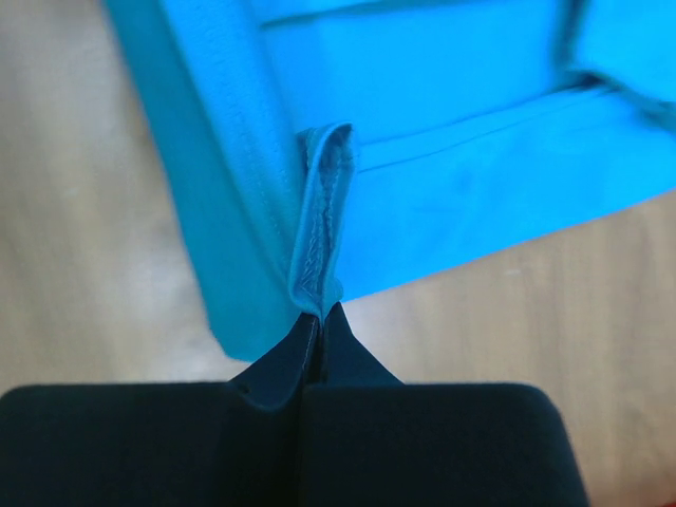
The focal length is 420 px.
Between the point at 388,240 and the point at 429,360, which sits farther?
the point at 429,360

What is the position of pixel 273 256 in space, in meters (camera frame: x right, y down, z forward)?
(-0.027, 0.000, 0.164)

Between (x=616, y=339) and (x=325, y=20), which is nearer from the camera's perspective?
(x=325, y=20)

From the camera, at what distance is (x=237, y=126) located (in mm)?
159

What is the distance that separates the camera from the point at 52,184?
0.202 m

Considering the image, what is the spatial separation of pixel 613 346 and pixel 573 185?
115mm

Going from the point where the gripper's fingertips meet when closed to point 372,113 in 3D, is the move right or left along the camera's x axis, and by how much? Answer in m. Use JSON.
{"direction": "right", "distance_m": 0.023}

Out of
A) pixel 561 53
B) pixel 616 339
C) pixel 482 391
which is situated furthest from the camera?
pixel 616 339

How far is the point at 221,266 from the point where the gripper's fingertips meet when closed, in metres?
0.063

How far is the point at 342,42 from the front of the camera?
209 mm

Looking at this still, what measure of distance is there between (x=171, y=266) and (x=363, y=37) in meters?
0.155

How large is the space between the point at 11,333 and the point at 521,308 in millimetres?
285

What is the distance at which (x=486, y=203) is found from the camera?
0.773 feet

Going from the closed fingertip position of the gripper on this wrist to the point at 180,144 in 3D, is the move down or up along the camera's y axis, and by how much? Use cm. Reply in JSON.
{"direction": "up", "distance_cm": 6.7}

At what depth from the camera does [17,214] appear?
202mm

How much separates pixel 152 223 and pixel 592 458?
322 millimetres

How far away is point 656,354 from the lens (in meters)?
0.278

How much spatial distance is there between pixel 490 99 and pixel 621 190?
0.100 metres

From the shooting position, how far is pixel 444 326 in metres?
0.249

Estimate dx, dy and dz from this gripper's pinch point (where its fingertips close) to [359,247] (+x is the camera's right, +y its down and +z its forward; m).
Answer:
(0.016, -0.024, 0.077)

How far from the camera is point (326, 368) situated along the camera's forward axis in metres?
0.087

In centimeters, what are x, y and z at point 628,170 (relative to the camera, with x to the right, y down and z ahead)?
(17.2, -5.1, 24.4)

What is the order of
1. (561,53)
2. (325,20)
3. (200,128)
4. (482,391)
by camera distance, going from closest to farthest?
1. (482,391)
2. (200,128)
3. (325,20)
4. (561,53)

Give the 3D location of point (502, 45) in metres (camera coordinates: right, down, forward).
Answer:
(0.086, -0.112, 0.220)

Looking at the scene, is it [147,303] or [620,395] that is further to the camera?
[620,395]

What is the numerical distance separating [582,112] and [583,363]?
0.158 m

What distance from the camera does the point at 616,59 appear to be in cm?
22.7
